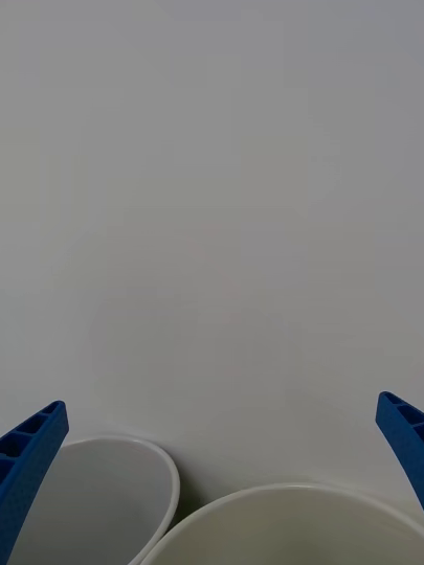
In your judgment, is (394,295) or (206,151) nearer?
(394,295)

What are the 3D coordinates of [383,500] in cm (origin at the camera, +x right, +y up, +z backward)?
(11.9, -15.1, -27.6)

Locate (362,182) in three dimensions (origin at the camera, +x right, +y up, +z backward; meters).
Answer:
(0.086, 0.057, -0.233)

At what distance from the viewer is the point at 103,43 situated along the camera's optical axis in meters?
0.313

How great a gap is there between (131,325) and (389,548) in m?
0.255

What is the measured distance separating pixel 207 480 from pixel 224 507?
0.197 feet

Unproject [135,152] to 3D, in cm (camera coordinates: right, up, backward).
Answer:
(-5.9, 10.1, -32.2)

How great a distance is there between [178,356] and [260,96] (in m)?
0.205

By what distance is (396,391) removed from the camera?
0.249 meters

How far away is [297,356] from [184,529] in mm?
148

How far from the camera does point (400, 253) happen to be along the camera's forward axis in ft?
0.751

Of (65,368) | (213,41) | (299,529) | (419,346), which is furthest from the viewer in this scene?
(65,368)

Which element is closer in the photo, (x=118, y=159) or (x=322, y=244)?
(x=322, y=244)

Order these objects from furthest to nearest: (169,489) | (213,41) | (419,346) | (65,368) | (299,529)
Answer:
(65,368), (169,489), (299,529), (213,41), (419,346)

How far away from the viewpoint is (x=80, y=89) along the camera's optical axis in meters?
0.333

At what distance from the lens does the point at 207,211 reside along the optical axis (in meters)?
0.299

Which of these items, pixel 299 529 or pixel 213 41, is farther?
pixel 299 529

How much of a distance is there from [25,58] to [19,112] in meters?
0.045

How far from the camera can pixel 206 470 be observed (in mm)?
359

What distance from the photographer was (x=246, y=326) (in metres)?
0.300

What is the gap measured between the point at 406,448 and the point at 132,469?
332 millimetres

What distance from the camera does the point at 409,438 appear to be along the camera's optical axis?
0.381ft

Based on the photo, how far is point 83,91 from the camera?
33.2 centimetres
